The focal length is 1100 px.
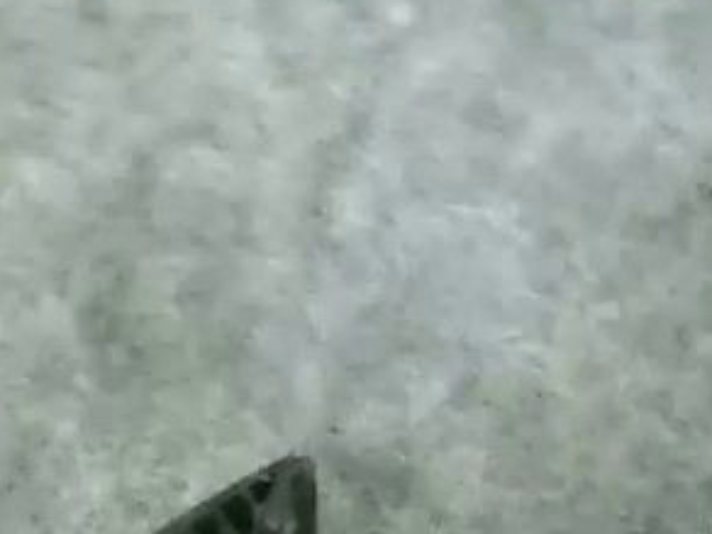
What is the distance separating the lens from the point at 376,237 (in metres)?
0.14

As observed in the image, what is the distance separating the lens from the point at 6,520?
12.8 centimetres

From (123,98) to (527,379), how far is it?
0.200ft

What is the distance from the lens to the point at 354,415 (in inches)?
5.35

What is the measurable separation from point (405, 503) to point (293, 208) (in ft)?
0.13

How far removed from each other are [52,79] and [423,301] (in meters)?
0.05

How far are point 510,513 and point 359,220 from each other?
42 millimetres

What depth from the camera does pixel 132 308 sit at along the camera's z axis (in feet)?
0.43

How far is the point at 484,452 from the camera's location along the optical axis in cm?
13.8

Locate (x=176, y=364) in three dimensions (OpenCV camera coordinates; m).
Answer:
(-0.021, 0.012, 0.133)

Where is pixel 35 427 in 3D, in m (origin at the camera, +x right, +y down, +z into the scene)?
(-0.037, 0.019, 0.130)

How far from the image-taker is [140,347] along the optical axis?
13.2 cm

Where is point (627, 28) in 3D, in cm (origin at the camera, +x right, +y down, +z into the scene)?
(3.6, -3.2, 14.7)

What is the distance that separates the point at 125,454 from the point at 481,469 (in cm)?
4.4

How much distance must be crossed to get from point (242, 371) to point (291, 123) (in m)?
0.03

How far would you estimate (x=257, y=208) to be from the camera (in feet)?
0.45

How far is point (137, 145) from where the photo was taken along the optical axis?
135 mm

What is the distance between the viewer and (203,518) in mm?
113
